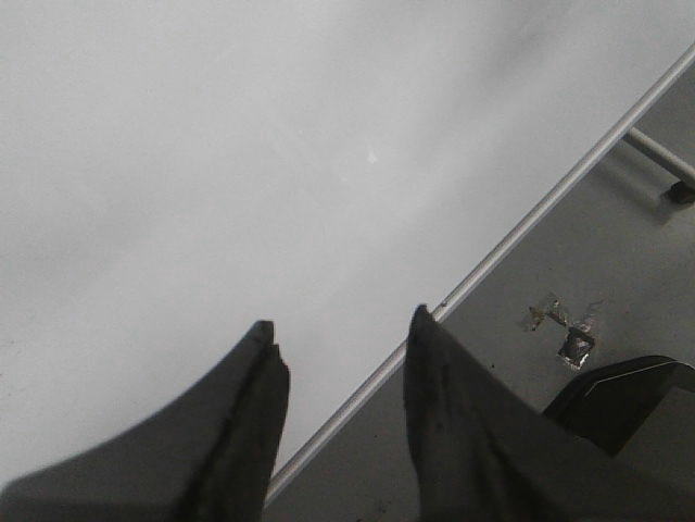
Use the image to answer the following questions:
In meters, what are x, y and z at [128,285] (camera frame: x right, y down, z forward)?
(-0.117, 0.026, 0.285)

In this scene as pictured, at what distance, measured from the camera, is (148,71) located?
251 mm

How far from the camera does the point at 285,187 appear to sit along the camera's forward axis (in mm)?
315

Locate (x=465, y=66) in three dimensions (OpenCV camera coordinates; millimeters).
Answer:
(77, -111, 351)

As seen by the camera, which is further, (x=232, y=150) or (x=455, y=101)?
(x=455, y=101)

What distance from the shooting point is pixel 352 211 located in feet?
1.144

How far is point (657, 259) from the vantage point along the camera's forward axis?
3.700 ft

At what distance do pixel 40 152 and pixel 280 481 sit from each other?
0.295 meters

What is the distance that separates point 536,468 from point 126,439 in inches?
2.11

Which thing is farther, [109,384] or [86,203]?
[109,384]

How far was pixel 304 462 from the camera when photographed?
1.368ft

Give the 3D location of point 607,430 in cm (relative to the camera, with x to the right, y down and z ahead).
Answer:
(42.9, 31.9, 88.8)

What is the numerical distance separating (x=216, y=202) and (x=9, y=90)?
0.107 m

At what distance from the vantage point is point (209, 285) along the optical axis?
31.3 centimetres

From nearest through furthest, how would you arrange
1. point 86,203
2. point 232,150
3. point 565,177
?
point 86,203, point 232,150, point 565,177

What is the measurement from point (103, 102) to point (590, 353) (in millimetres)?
1068

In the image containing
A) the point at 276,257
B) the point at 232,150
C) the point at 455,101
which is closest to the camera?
the point at 232,150

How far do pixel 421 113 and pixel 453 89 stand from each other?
2.8 cm

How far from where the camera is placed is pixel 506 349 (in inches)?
43.38

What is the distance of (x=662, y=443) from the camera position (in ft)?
2.521

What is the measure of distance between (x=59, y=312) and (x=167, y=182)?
0.085m

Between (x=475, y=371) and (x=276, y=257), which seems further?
(x=276, y=257)

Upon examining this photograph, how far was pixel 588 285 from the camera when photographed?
1.126 metres
